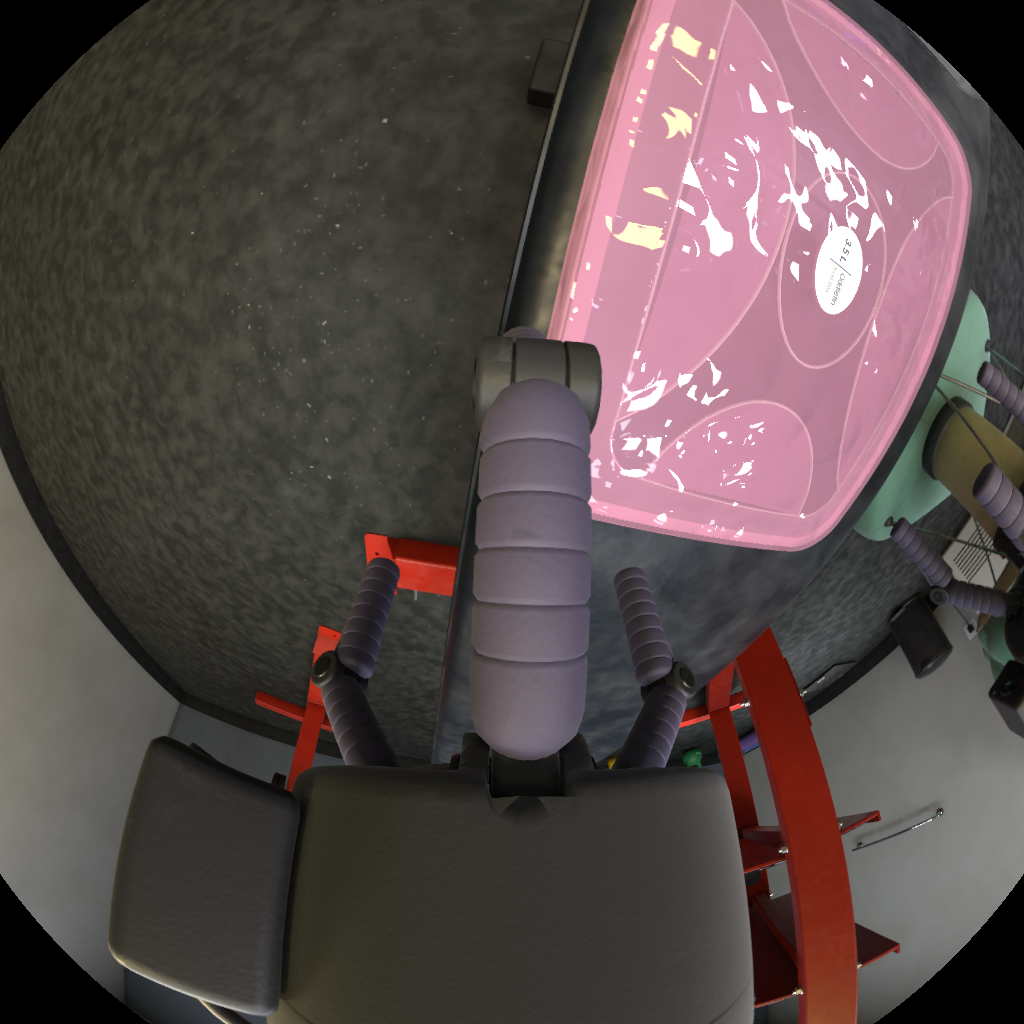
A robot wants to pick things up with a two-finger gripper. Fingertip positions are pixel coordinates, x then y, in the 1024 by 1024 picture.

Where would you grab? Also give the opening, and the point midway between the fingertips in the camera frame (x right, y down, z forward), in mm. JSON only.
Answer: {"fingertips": [[784, 311], [849, 223]], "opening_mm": 55, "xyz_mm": [116, -93, 86]}

